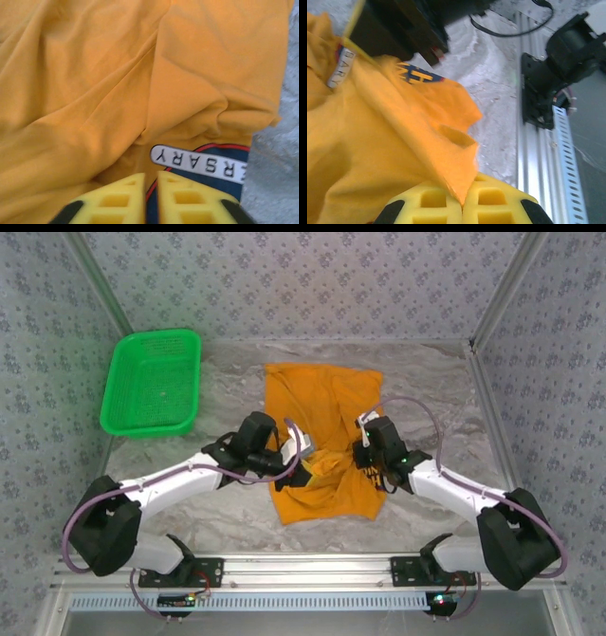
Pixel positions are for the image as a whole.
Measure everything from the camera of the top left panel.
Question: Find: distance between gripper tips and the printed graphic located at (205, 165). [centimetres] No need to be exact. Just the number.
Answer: 8

